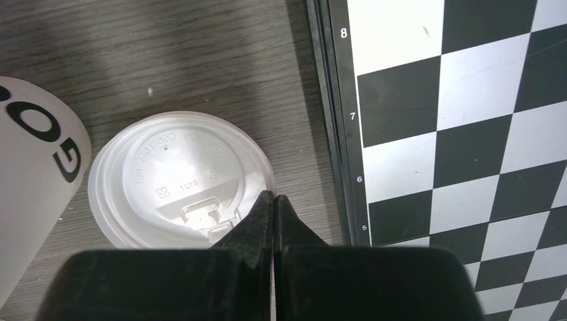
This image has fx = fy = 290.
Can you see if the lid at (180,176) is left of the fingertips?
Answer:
Yep
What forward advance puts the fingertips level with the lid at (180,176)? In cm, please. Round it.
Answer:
1 centimeter
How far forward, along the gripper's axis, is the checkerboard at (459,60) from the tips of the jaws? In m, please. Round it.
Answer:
0.03 meters
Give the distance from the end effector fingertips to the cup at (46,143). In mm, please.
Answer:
100 millimeters
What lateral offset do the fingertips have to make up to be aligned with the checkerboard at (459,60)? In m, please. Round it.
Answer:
Right: 0.08 meters
